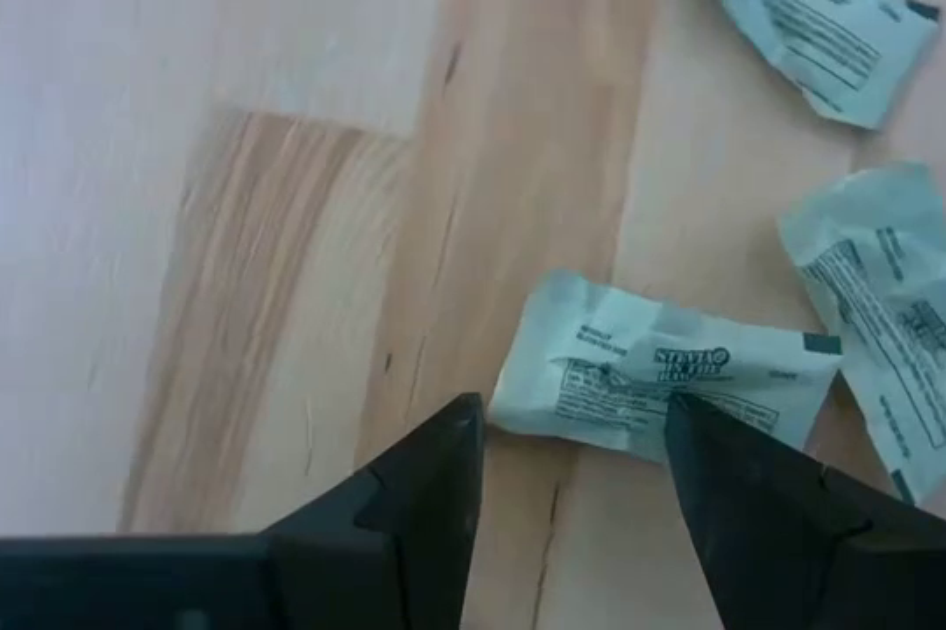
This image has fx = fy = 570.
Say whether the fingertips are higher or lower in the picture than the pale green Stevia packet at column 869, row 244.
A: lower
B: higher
A: lower
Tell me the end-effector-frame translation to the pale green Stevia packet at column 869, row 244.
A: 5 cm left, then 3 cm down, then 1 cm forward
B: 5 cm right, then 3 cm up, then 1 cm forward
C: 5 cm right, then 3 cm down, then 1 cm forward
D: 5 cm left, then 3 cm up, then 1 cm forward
B: 5 cm right, then 3 cm up, then 1 cm forward
